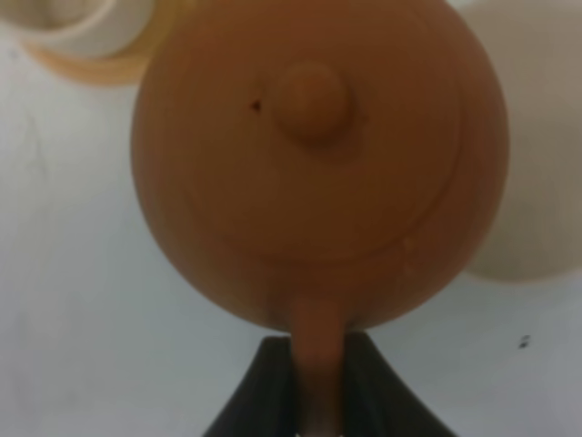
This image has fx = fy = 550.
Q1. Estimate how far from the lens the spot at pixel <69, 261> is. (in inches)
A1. 9.1

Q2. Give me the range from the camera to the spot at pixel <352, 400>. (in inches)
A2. 3.8

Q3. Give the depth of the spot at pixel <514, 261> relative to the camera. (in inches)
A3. 9.0

